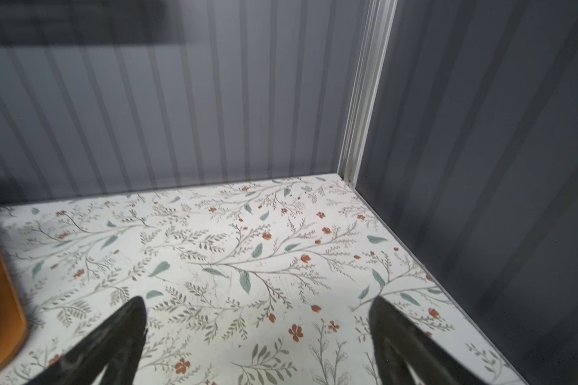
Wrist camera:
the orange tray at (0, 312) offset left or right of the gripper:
left: 32.2 cm
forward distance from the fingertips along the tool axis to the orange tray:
12.2 cm
